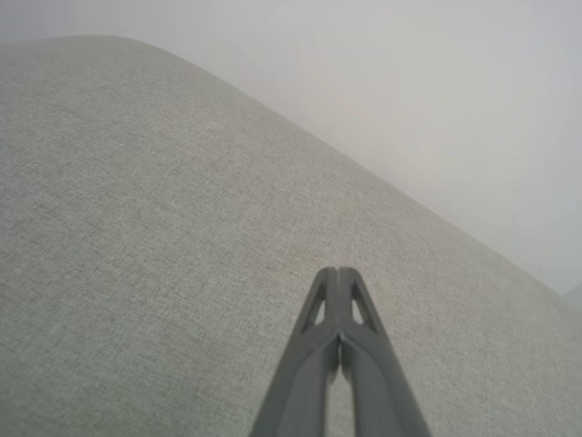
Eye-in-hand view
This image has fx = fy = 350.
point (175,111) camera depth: 0.364 metres.
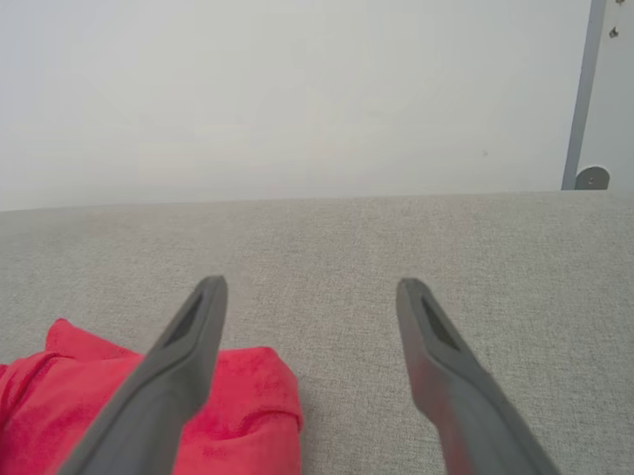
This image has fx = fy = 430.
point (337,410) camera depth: 0.228 metres.
